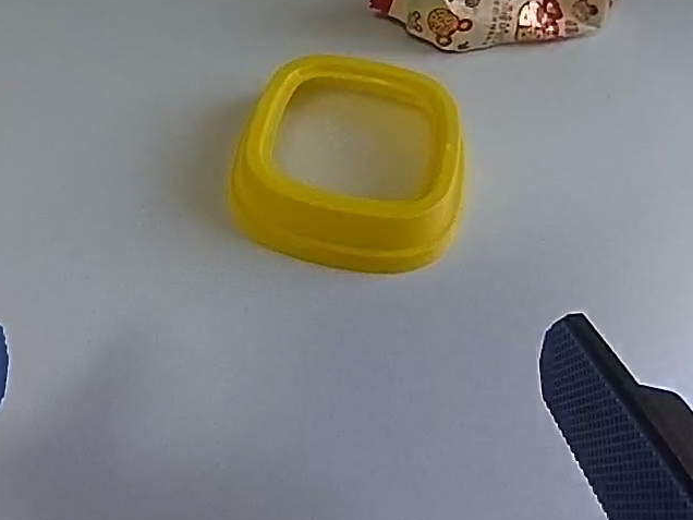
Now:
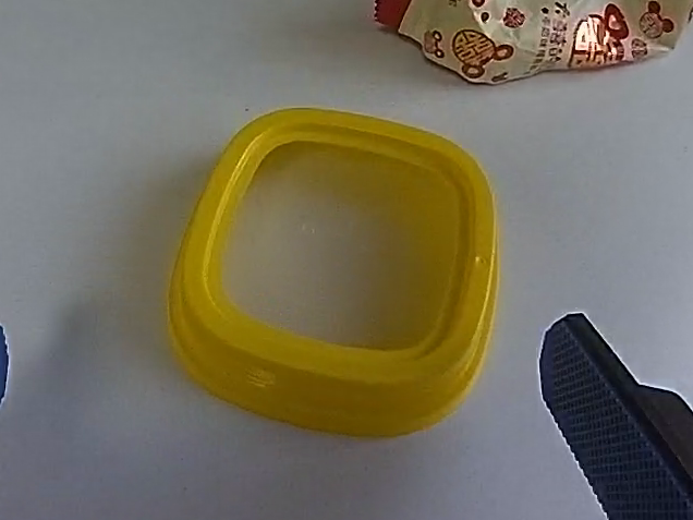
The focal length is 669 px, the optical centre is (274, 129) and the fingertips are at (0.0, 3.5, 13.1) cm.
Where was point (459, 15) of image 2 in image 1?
out of view
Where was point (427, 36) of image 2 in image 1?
[409, 16]
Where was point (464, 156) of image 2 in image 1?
[440, 88]
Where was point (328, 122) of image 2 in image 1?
[343, 64]
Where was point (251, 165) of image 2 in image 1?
[287, 92]
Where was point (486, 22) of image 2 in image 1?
[452, 2]
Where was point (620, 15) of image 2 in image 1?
[556, 3]
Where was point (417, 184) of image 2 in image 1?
[404, 107]
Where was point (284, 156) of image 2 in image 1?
[310, 89]
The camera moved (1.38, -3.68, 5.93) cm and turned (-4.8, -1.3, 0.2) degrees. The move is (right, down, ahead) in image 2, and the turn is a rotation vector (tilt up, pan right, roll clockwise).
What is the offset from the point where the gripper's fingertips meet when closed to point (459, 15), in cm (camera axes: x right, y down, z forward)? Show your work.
Same point in image 1: out of view, so can't triangulate
Estimated depth: about 16.4 cm
Right of the camera: about 4.7 cm
Down from the camera: about -2.9 cm
From the fingertips = (right, down, depth) - fingertips = (4.7, -2.9, 16.4) - (0.0, 3.5, 13.1) = (4.7, -6.4, 3.3) cm
Would closing now pinch that exact spot? no
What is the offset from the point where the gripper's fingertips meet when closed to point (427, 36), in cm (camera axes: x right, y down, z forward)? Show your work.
Same point in image 1: (409, 16)
Lens distortion: small
Corrected for the turn = (409, 16) rotated by (4.8, 1.3, -0.2) degrees = (427, -44)
Disparity in y = -44 - 36 = -80 px
Pixels from centre = -44 - 129 = -173 px
Depth = (focal length * move down - pixels from centre * move ahead) / disparity = (669 * (-3.68) - (-173) * 5.93) / (-80) = (-2461.92 - (-1025.89)) / (-80) = -1436.03 / (-80) = 18.0 cm
Right of the camera: about 4.2 cm
Down from the camera: about -2.6 cm
From the fingertips = (right, down, depth) - fingertips = (4.2, -2.6, 18.0) - (0.0, 3.5, 13.1) = (4.2, -6.1, 4.9) cm
Would closing now pinch that exact spot? no
